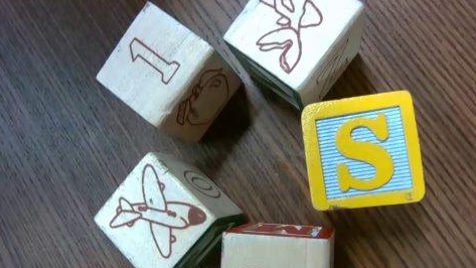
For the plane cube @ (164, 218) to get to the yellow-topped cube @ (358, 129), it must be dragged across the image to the right.
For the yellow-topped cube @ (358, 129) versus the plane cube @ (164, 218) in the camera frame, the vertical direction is up.
